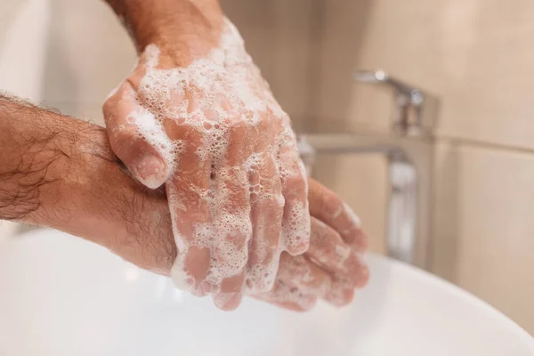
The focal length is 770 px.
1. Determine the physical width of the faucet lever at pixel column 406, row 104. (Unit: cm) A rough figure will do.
4
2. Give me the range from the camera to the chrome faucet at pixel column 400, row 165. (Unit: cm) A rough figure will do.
62
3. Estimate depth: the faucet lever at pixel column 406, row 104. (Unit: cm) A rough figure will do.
62
